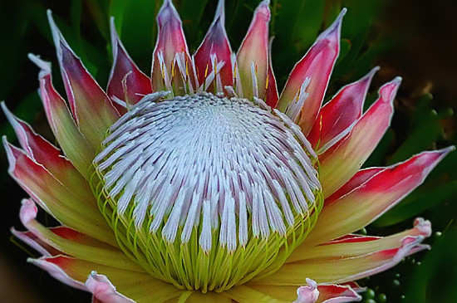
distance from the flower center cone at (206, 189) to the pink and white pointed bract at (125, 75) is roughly 6.0 centimetres
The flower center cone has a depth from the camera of 33.0 centimetres.
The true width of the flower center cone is 8.2 centimetres.
